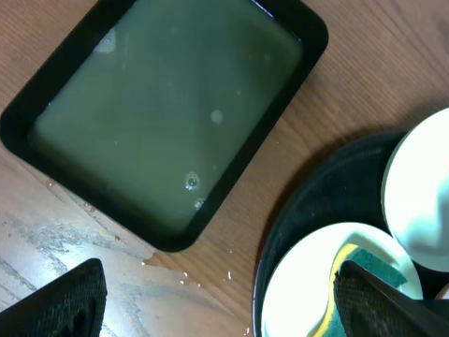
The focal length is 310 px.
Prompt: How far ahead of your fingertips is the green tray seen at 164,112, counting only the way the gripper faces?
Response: 222 millimeters

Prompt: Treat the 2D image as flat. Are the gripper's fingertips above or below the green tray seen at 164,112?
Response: below

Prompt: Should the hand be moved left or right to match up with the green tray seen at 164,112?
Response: left

